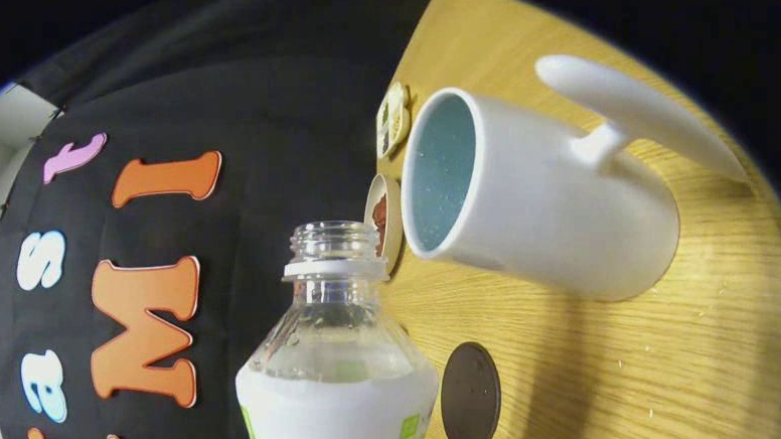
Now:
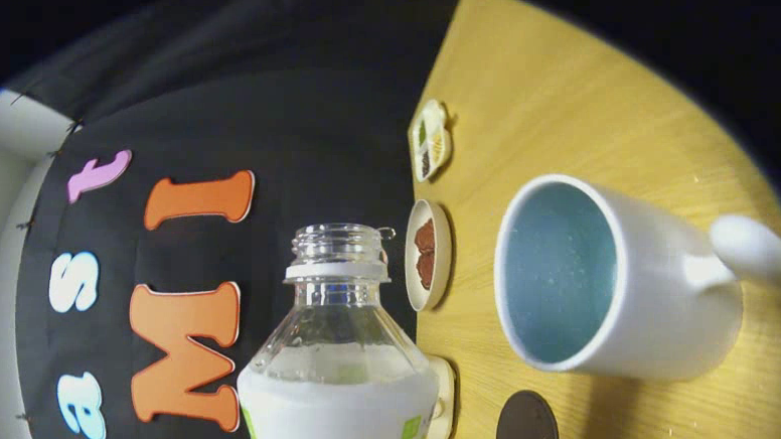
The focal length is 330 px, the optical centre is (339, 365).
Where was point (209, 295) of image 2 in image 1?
[170, 269]
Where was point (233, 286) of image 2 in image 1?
[193, 260]
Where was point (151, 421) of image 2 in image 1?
[110, 397]
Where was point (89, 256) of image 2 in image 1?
[57, 234]
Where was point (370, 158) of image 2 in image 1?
[335, 140]
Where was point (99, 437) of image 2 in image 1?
[60, 416]
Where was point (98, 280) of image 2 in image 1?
[64, 257]
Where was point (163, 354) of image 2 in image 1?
[123, 329]
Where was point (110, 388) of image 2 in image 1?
[71, 365]
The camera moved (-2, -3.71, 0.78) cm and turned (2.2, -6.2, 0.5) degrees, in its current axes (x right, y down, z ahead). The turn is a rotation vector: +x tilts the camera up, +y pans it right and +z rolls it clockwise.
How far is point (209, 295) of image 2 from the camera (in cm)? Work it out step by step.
In image 1: (170, 269)
Lens distortion: too large to triangulate
Depth ≈ 65.4 cm
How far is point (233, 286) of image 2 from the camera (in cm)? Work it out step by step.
In image 1: (193, 260)
Lens distortion: too large to triangulate
Depth ≈ 64.9 cm
